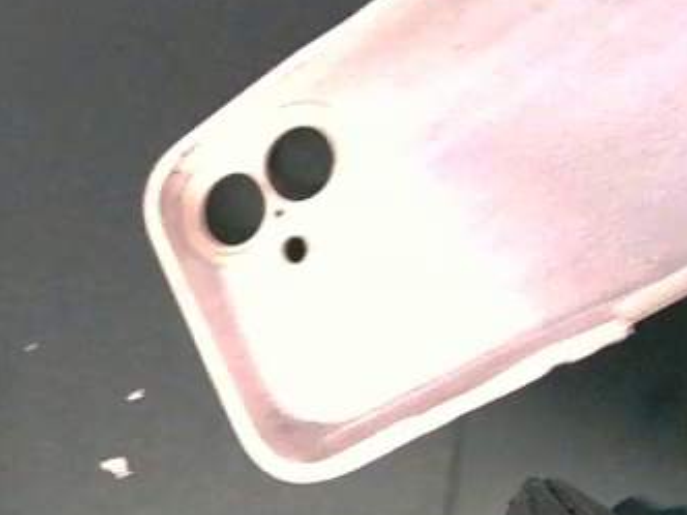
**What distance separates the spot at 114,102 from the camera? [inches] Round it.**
7

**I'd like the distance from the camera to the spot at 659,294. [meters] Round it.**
0.14

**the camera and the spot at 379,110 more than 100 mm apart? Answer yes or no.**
Yes.

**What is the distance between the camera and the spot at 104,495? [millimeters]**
187

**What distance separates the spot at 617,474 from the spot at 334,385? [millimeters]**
54

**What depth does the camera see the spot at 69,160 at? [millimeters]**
192

